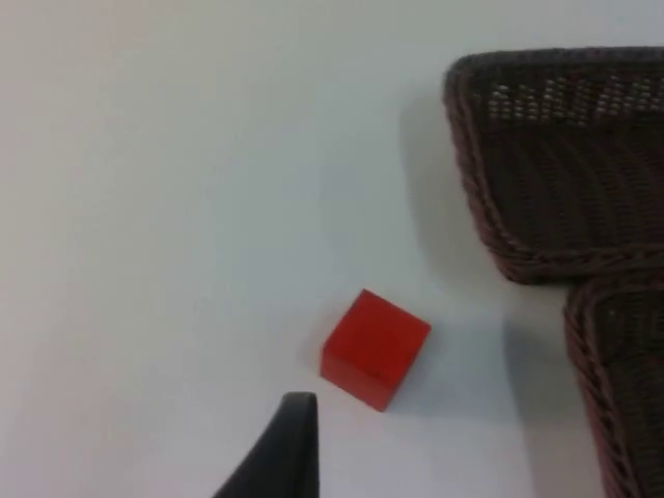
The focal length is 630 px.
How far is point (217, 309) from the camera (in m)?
0.432
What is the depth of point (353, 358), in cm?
37.0
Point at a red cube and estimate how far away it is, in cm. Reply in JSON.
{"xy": [369, 352], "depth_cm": 37.2}
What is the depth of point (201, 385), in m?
0.404
